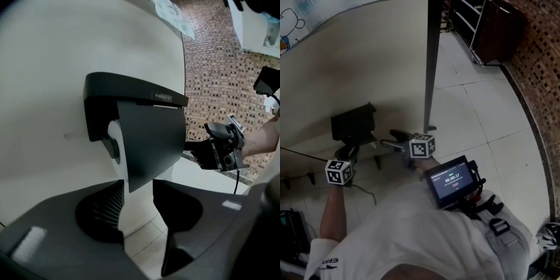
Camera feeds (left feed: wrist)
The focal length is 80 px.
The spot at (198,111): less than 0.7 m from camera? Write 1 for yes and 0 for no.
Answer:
0
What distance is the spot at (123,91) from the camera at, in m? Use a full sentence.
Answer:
From where the picture was taken, the spot at (123,91) is about 0.078 m away.
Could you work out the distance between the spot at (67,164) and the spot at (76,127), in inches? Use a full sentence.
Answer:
The 3D distance between the spot at (67,164) and the spot at (76,127) comes to 3.3 in.
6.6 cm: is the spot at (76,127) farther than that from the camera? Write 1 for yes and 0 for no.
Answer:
1
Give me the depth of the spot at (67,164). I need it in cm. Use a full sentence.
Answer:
Measured from the camera, the spot at (67,164) is 13.7 cm away.
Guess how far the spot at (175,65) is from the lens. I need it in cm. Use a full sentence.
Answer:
From the viewpoint of this photo, the spot at (175,65) is 24.7 cm away.
